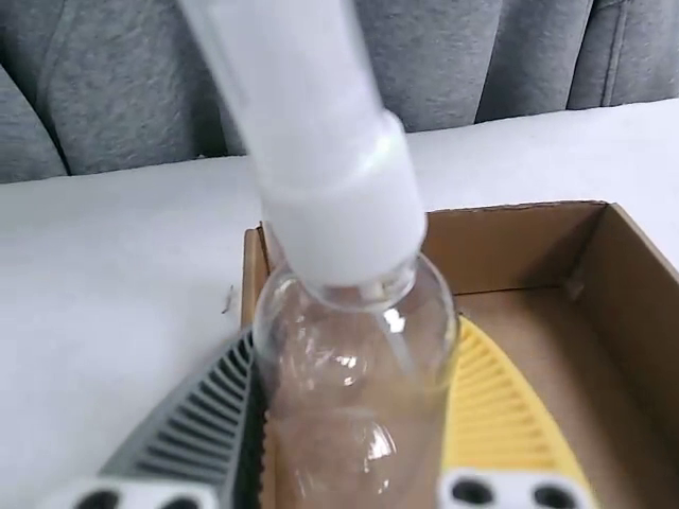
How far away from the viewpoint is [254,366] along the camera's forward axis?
10.7cm

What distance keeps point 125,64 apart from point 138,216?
101 mm

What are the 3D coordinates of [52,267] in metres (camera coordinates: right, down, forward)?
(-0.157, 0.006, 0.263)

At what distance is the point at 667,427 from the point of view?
0.624ft

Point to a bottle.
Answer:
(350, 424)

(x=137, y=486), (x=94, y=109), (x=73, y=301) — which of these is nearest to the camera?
(x=137, y=486)

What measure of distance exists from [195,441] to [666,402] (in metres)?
0.190

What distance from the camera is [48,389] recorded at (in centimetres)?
20.8

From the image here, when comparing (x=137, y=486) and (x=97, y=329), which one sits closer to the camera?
(x=137, y=486)

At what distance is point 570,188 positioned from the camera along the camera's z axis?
328 mm

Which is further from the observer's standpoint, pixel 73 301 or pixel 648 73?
pixel 648 73

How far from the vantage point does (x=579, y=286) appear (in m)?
0.244

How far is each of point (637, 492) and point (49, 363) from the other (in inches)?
9.81

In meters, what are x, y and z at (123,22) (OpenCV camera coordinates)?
(-0.131, -0.141, 0.290)

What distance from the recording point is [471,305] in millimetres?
248

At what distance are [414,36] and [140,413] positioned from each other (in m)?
0.291

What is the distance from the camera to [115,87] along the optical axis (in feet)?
1.044

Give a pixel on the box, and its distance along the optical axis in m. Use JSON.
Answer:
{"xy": [552, 350], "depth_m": 0.228}

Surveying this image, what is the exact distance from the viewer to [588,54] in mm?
374
